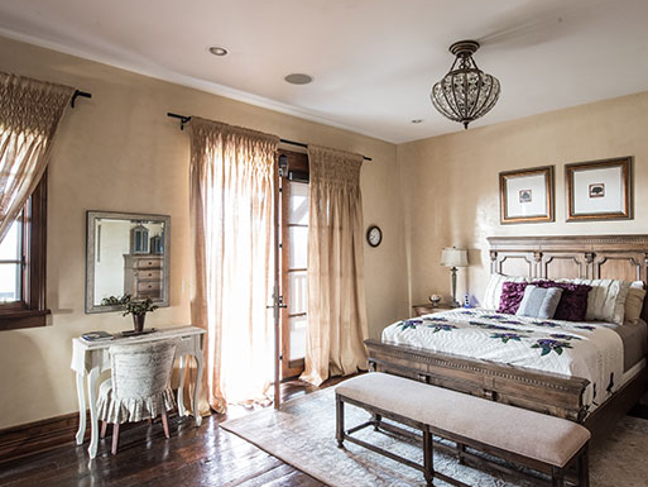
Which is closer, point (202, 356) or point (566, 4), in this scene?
point (566, 4)

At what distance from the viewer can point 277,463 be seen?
2920 millimetres

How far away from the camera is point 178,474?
2.81 meters

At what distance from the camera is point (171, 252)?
12.5 feet

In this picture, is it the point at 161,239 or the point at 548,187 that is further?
the point at 548,187

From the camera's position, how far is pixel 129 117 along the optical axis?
11.8 feet

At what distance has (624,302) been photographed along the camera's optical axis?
3.72 metres

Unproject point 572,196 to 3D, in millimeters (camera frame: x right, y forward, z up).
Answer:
(2587, 4398, 486)

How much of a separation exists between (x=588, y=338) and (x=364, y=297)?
8.59ft

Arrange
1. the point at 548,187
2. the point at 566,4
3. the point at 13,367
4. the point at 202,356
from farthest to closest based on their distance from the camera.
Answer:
the point at 548,187 → the point at 202,356 → the point at 13,367 → the point at 566,4

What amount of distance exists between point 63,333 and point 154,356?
0.73 meters

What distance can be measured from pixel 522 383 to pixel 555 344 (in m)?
0.36

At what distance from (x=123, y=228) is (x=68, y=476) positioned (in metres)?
1.69

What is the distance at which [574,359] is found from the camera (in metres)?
2.65

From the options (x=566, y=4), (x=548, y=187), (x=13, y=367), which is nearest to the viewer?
(x=566, y=4)

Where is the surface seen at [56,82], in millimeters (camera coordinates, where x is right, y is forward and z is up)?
(-1892, 3249, 1142)

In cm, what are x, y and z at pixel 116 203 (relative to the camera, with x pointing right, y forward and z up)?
(-159, 352, 32)

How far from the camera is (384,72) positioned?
363 centimetres

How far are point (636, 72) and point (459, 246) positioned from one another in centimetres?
254

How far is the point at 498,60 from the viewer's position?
130 inches

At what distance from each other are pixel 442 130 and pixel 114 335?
4.18m

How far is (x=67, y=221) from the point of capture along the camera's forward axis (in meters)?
3.30

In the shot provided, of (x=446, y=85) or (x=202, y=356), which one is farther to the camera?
(x=202, y=356)
